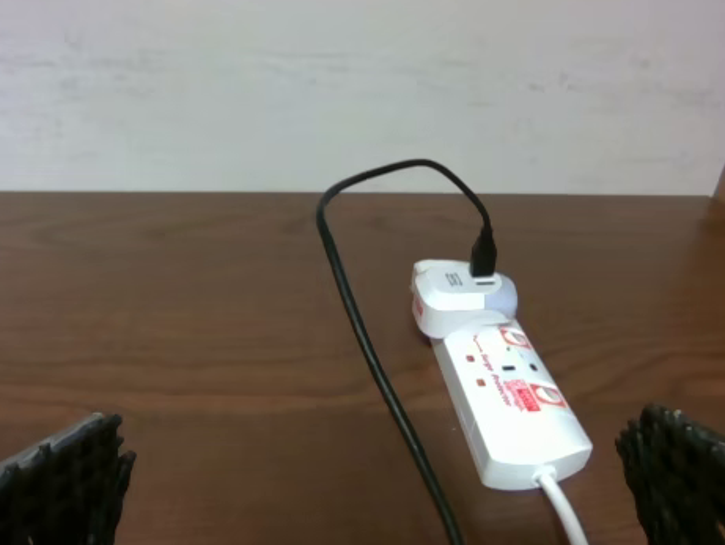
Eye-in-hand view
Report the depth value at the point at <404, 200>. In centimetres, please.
About 61 centimeters from the camera.
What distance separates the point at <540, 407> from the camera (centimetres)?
About 30 centimeters from the camera.
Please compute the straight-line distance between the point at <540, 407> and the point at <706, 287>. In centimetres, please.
Straight line: 28 centimeters.
